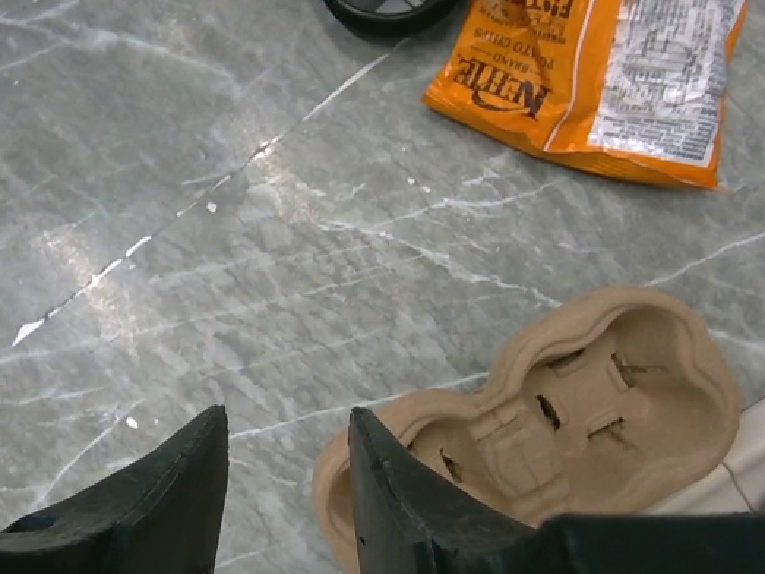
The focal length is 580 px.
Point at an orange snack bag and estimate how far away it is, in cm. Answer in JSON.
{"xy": [597, 87], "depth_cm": 31.7}
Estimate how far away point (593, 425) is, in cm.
32.0
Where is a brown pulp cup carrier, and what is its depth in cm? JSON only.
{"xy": [607, 409], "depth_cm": 32.1}
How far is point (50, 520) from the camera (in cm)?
7.8
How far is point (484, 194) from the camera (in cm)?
34.5
